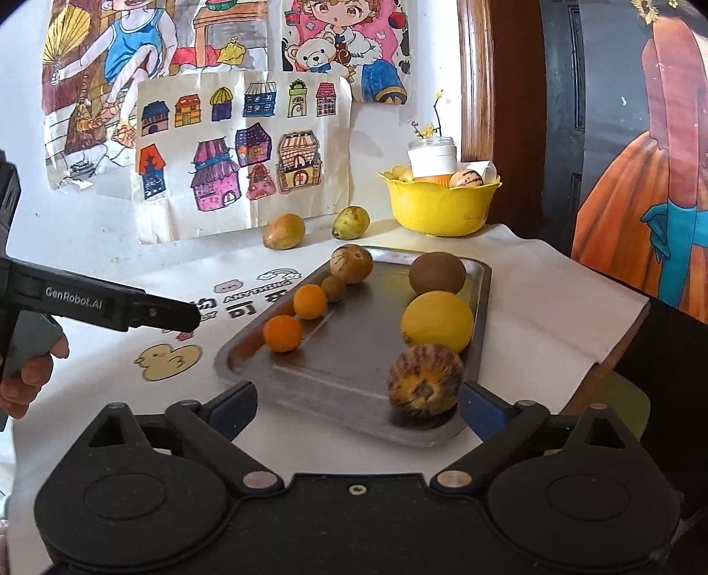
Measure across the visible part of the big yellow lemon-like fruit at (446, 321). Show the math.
True size ≈ 5.7 cm
Endpoints: (403, 314), (473, 326)
Size in the image = √((473 - 403)² + (326 - 314)²) = 71 px
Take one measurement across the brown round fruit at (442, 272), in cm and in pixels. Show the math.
True size ≈ 6.2 cm
Endpoints: (408, 274), (465, 272)
Size in the image = √((465 - 408)² + (274 - 272)²) = 57 px
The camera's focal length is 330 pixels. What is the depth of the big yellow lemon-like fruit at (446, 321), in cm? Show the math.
Distance = focal length · true size / size in the image = 330 · 5.7 / 71 = 26.5 cm
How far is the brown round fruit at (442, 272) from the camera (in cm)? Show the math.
Distance = focal length · true size / size in the image = 330 · 6.2 / 57 = 35.9 cm
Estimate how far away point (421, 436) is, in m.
0.189
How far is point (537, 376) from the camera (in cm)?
23.7
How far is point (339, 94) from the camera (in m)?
0.487
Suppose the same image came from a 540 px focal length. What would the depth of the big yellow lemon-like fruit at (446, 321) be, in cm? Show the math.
Distance = focal length · true size / size in the image = 540 · 5.7 / 71 = 43.4 cm
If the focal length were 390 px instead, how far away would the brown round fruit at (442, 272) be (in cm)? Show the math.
Distance = focal length · true size / size in the image = 390 · 6.2 / 57 = 42.4 cm
